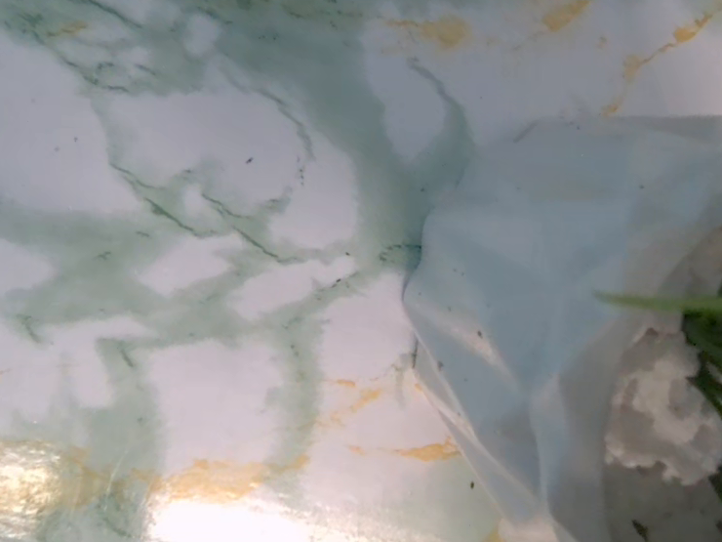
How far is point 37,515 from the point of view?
0.16 meters

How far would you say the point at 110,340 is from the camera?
158 mm

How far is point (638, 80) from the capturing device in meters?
0.17

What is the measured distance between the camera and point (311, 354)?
0.17 meters

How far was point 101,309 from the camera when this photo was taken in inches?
6.15

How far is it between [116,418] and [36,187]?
5.3 centimetres

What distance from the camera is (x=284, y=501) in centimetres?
17.4

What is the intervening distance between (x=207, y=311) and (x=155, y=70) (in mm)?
53

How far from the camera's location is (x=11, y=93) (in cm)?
14.4

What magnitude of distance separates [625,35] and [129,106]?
0.13 meters

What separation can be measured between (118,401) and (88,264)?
0.104ft

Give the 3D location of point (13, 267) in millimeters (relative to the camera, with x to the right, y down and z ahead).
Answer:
(-76, -1, 151)

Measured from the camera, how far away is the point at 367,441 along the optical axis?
0.17 metres

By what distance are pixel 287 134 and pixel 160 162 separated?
0.097 ft

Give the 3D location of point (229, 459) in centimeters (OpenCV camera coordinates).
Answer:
(-3.2, 4.4, 16.9)

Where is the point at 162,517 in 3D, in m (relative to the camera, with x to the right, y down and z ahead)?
(-0.048, 0.057, 0.168)

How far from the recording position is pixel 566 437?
97mm
